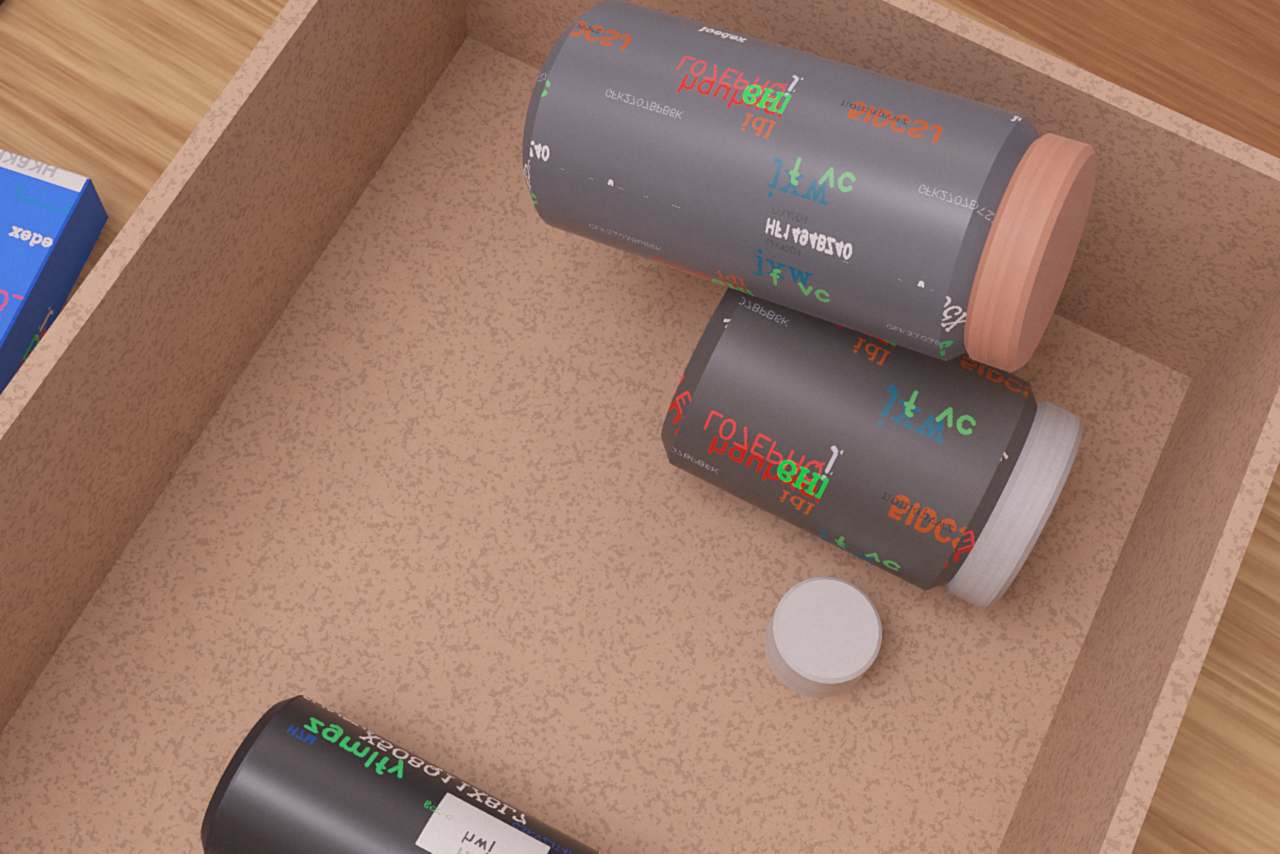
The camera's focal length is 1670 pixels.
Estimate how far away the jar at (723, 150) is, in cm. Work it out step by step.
Physical size ~ 15.9 cm
Endpoints: (534, 87), (1070, 266)
Apparent size = sqrt((1070 - 534)**2 + (266 - 87)**2) = 565 px
Distance from the camera = focal length * physical size / apparent size = 1670 * 15.9 / 565 = 47.0 cm
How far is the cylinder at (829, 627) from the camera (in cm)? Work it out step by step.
Physical size ~ 3.8 cm
Endpoints: (789, 688), (856, 587)
Apparent size = sqrt((856 - 789)**2 + (688 - 587)**2) = 121 px
Distance from the camera = focal length * physical size / apparent size = 1670 * 3.8 / 121 = 52.4 cm
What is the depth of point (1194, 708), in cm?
53.8
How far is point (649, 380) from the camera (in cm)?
56.5
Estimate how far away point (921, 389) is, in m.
0.491
